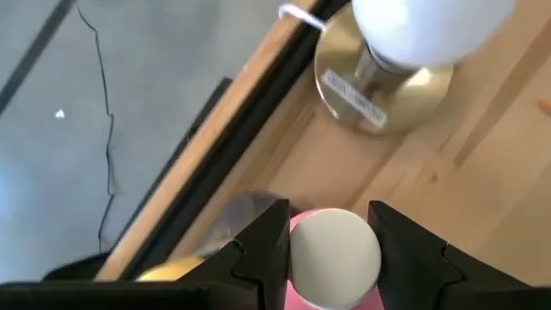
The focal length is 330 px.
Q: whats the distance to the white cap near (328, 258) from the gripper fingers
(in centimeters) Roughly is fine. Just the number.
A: 2
